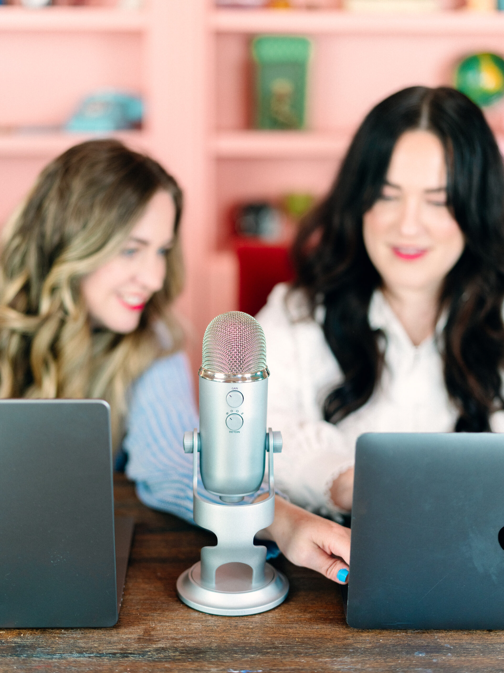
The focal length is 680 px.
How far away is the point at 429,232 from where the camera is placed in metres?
1.34

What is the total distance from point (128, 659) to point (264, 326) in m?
0.86

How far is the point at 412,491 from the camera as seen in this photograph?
723mm

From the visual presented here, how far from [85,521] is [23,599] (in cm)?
12

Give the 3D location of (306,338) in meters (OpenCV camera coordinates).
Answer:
(0.12, 0.00, 1.47)

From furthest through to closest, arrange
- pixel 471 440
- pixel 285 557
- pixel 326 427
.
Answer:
pixel 326 427 → pixel 285 557 → pixel 471 440

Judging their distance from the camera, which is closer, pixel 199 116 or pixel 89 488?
pixel 89 488

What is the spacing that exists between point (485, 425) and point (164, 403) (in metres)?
0.66

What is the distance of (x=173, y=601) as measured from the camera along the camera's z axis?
0.83 m

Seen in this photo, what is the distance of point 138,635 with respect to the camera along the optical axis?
763mm

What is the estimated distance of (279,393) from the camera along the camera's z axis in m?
1.38

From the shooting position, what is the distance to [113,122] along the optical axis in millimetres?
2475

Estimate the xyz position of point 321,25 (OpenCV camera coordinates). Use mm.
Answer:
(245, -1098, 2404)

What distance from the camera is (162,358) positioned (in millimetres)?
1488

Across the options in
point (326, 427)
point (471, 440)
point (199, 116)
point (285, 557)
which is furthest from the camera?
point (199, 116)

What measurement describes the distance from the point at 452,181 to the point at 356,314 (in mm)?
338

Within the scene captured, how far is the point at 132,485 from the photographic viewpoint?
1.19 meters

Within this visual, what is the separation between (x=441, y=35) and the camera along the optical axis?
2621 mm

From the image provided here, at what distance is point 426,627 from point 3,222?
2.47 m

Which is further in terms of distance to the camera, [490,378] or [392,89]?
[392,89]

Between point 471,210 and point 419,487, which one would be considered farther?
point 471,210

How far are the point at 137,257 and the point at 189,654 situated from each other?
0.88m

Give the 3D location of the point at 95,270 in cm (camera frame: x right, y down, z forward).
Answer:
(-32, -14, 140)
